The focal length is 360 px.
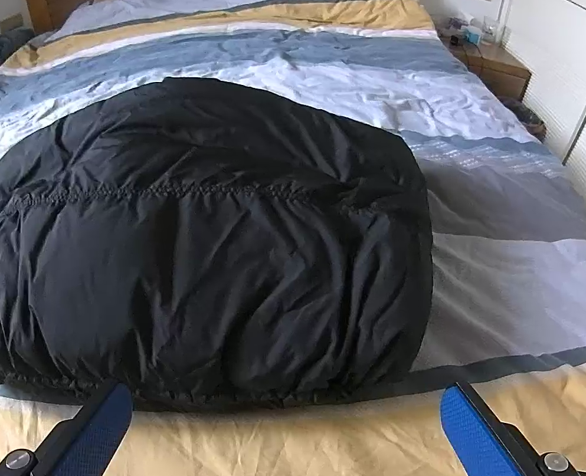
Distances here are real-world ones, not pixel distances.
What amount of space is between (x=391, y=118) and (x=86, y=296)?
0.60 meters

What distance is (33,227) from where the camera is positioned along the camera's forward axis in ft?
0.85

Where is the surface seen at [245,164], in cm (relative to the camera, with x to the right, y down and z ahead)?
(-4.2, -6.5, 31.5)

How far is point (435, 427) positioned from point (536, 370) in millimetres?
153

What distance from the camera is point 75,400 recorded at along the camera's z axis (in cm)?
26.6

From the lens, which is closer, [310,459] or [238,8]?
[310,459]

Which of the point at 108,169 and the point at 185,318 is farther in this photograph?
the point at 108,169

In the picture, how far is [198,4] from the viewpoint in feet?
3.76

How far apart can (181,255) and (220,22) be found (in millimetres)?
1150

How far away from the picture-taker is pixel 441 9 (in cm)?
147.4

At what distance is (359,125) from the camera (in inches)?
16.08

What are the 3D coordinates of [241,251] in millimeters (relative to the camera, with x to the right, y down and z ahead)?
(-37, 10, 258)

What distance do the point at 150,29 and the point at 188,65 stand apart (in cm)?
47.2

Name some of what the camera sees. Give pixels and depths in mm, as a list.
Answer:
- small wooden nightstand (497, 66): 1292 mm
- jacket (190, 240): 258 mm

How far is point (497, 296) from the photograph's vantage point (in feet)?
1.28

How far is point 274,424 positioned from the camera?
29.5 cm

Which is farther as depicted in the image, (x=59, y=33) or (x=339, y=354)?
(x=59, y=33)

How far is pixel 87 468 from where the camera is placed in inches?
2.61
